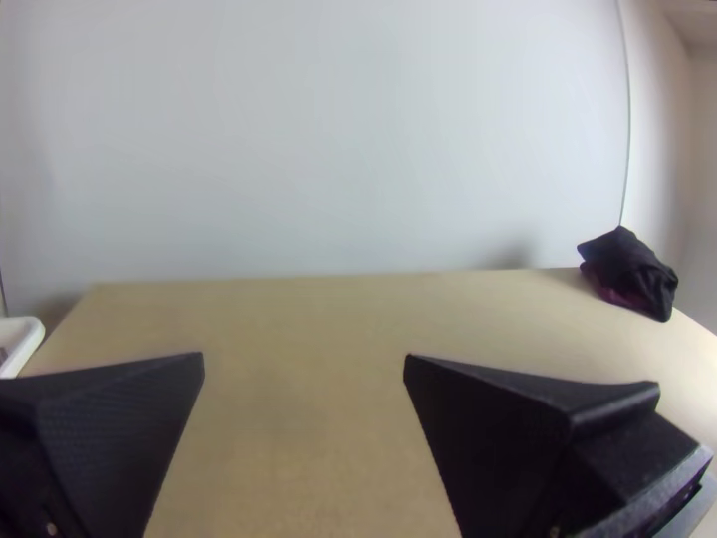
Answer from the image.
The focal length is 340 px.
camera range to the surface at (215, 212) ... 60.5 cm.
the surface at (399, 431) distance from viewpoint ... 26.7 cm.
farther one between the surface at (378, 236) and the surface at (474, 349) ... The surface at (378, 236).
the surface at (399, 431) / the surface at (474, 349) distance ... 17.5 cm.
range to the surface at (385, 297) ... 52.6 cm.
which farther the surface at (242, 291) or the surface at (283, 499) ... The surface at (242, 291).
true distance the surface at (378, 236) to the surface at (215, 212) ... 33.5 cm.
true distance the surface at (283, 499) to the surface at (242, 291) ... 36.2 cm.
